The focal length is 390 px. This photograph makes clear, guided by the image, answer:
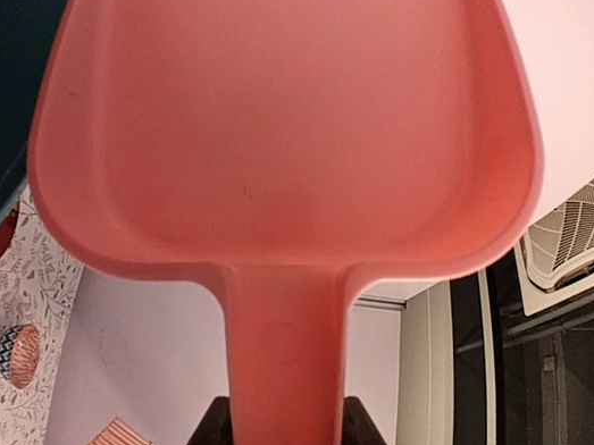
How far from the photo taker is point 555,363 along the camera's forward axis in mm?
2119

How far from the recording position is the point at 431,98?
11.0 cm

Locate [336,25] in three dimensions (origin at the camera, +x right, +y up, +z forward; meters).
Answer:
(0.012, 0.060, 0.107)

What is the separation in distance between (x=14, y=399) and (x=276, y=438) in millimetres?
784

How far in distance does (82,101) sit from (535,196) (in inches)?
5.03

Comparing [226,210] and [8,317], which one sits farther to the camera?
[8,317]

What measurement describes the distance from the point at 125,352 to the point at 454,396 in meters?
2.47

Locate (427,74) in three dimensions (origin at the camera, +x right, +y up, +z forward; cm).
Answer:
(4.1, 4.6, 11.0)

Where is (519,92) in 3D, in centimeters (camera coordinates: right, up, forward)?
(6.2, 3.6, 9.1)

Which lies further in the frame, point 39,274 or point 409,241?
point 39,274

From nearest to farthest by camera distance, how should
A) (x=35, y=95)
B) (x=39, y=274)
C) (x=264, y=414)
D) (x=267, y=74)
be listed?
(x=264, y=414) → (x=267, y=74) → (x=35, y=95) → (x=39, y=274)

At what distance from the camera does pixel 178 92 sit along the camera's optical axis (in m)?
0.11

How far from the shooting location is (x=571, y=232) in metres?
1.72

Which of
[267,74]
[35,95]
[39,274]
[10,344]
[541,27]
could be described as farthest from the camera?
[39,274]

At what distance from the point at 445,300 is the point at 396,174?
3012 millimetres

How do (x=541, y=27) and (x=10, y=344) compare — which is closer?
(x=541, y=27)

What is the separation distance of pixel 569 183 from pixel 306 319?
69.1 cm

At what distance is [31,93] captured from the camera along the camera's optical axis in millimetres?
152

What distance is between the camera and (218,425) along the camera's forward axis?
78mm

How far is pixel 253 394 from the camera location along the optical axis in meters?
0.07

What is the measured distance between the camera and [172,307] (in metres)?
0.99

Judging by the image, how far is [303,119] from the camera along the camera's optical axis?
4.24 inches

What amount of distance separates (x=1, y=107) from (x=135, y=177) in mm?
118
